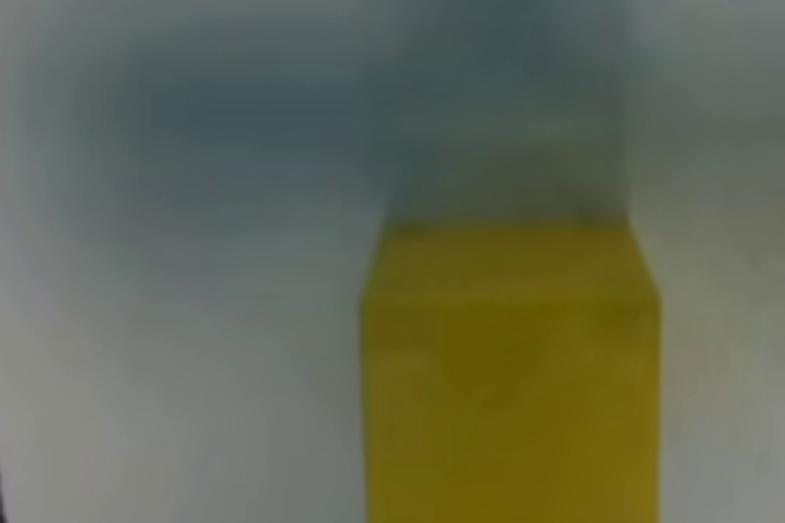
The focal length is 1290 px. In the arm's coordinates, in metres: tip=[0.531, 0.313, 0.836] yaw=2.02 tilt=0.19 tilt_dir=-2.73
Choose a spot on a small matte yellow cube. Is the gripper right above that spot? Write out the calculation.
Small matte yellow cube: at (511, 336)
Going straight down, the gripper lands at: (520, 280)
Offset right in the picture ≈ -0.001 m
Offset up in the picture ≈ -0.007 m
Picture right, in the arm's axes = (cos(yaw), sin(yaw)) = (cos(2.02), sin(2.02)) = (-0.434, 0.901)
Picture up, in the arm's axes = (-sin(yaw), cos(yaw)) = (-0.901, -0.434)
Move = offset right × picture right + offset up × picture up = -0.001 × (-0.434, 0.901) + (-0.007) × (-0.901, -0.434) = (0.007, 0.002) m
Target = tip + move = (0.531, 0.313) + (0.007, 0.002) = (0.538, 0.315) m
Distance to move = √(0.007² + 0.002²) = 0.007 m
Lined up (within 0.02 m)? 0.007 < 0.02, so yes
